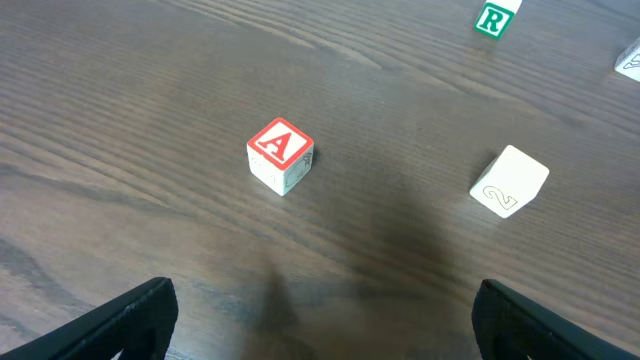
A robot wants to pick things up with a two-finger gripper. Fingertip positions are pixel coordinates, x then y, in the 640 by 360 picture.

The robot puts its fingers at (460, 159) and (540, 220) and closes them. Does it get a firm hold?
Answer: Yes

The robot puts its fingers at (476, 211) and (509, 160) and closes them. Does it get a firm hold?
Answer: Yes

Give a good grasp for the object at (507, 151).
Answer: [[466, 165], [534, 212]]

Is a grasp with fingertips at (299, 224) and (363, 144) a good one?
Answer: No

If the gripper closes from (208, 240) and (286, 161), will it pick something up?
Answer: No

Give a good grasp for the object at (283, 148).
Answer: [[245, 202], [318, 137]]

